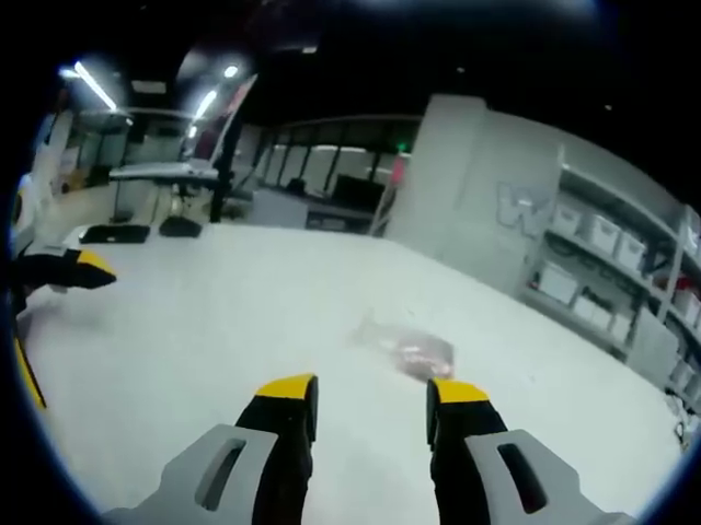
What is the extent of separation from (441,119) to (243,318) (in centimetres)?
300.2

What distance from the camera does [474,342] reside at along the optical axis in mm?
336

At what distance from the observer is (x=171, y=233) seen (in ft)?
1.09

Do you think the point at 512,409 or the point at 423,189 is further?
the point at 423,189

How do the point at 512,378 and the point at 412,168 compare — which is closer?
the point at 512,378

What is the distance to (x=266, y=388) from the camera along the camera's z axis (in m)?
0.08

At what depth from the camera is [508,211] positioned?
2126mm

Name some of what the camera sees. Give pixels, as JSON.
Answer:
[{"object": "bag", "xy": [408, 346]}]

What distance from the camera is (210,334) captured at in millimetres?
181

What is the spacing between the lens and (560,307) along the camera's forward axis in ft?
4.70

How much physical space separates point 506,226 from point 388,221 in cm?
140.8

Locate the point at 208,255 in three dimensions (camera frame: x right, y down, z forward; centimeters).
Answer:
(-27.1, -2.7, 33.4)

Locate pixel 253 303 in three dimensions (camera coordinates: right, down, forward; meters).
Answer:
(-0.137, 0.040, 0.259)

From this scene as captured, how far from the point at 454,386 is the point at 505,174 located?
9.059 feet

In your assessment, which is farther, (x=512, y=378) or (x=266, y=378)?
(x=512, y=378)

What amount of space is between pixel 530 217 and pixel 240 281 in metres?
2.64

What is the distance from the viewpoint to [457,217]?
8.068ft

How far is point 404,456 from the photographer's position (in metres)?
0.13
